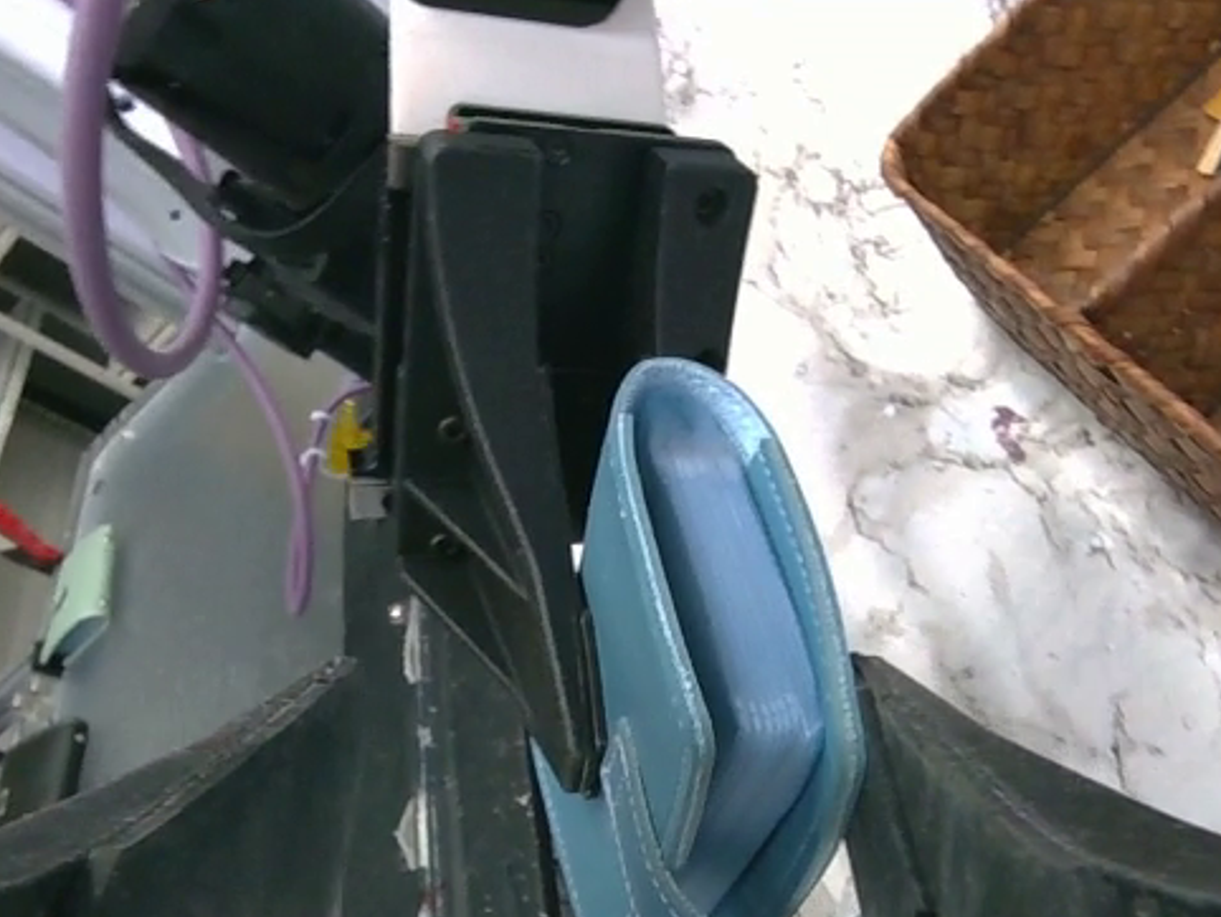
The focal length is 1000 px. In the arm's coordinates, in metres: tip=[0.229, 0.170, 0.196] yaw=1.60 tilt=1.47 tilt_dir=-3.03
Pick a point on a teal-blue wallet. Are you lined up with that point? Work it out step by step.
Teal-blue wallet: at (708, 834)
Spot straight below the gripper: (626, 696)
Offset right in the image: about 0.005 m
Offset up in the image: about -0.019 m
Image right, in the arm's axes = (cos(yaw), sin(yaw)) = (cos(1.60), sin(1.60)) = (-0.029, 1.000)
Image up, in the arm's axes = (-sin(yaw), cos(yaw)) = (-1.000, -0.029)
Move = offset right * image right + offset up * image up = 0.005 * (-0.029, 1.000) + (-0.019) * (-1.000, -0.029) = (0.019, 0.006) m
Goal = tip + move = (0.229, 0.170) + (0.019, 0.006) = (0.248, 0.176) m
Length of the move = sqrt(0.019^2 + 0.006^2) = 0.01992 m
Lined up (within 0.02 m)? 0.01992 < 0.02, so yes
